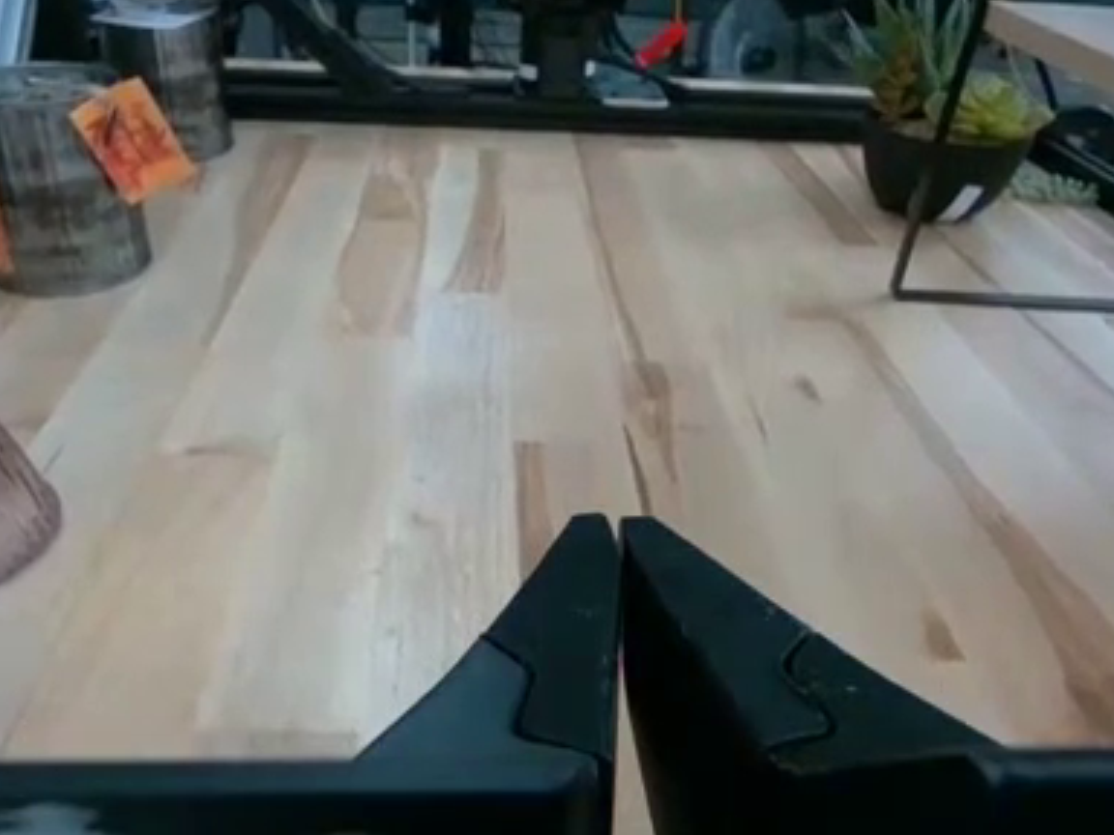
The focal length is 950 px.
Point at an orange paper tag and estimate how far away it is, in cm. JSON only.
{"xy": [126, 131], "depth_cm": 42.4}
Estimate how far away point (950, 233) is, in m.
0.573
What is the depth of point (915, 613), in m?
0.296
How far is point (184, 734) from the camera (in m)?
0.243
